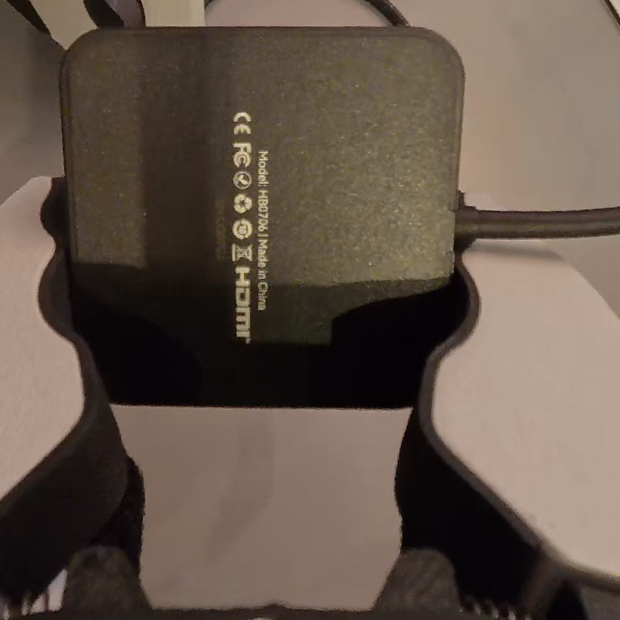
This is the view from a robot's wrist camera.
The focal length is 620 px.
Please determine how far apart the point at 546,85 and the point at 508,417 are. Use centimetres. Return JSON.

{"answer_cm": 31.8}

between the point at 377,484 and the point at 36,596 which is further from camera
Return JSON.

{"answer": "point at 377,484"}

What's the camera depth reading for the point at 546,85, in centimetres? Return JSON.

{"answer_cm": 34.4}

How far does the point at 508,417 lie from the point of view of this shot, in centimetres? Return JSON.

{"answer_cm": 7.9}

The point at 377,484 is how far from the point at 36,596, in centimetres? Return JSON.

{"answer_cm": 19.9}

